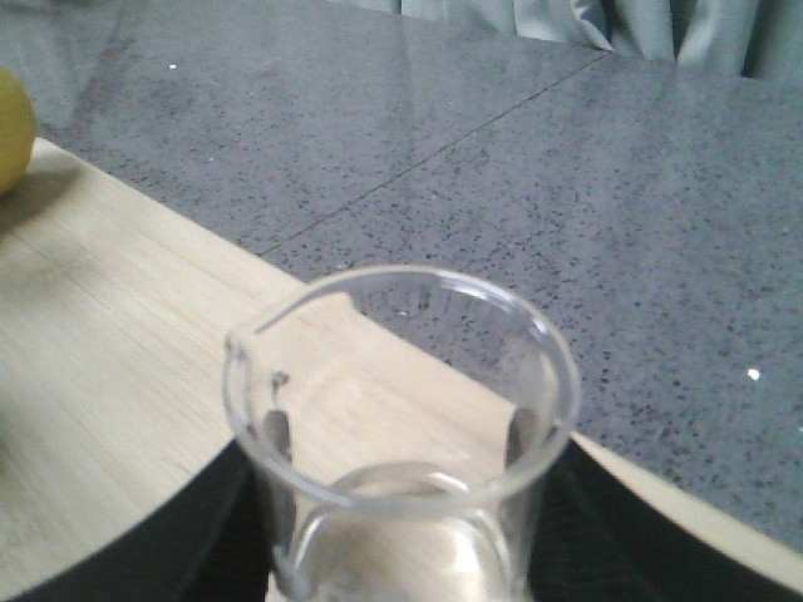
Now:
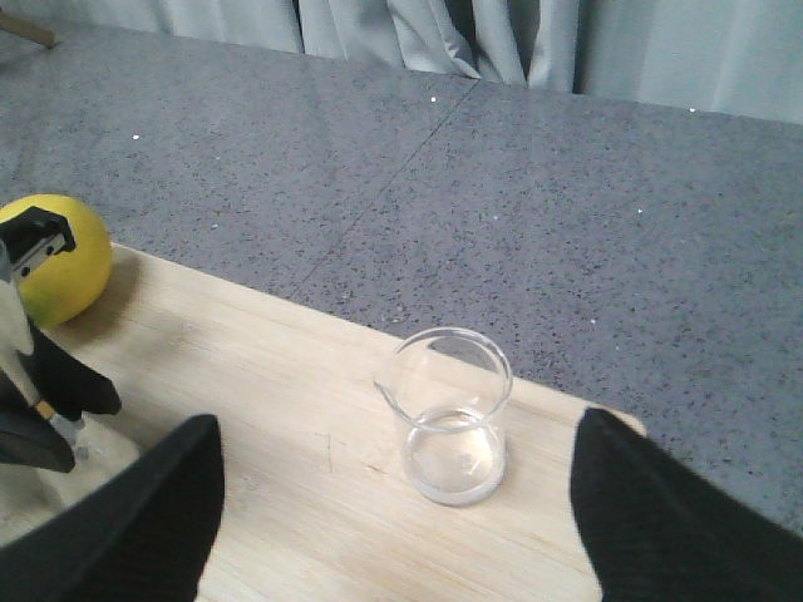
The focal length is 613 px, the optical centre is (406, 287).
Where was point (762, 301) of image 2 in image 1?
out of view
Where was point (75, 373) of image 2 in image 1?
moved
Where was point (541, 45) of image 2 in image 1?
[704, 8]
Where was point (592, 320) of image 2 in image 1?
[753, 372]
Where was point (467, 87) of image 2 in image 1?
[592, 57]
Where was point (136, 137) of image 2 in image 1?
[172, 66]
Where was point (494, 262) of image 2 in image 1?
[588, 257]
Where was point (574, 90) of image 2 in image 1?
[743, 74]
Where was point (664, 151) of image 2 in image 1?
out of view
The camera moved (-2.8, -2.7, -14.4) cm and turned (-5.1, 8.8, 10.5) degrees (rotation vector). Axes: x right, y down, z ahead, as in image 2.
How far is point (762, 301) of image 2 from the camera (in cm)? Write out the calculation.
In image 1: out of view, so can't triangulate
Estimated depth ≈ 34.9 cm
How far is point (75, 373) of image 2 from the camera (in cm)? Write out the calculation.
In image 1: it moved, so can't triangulate
Estimated depth ≈ 22.2 cm
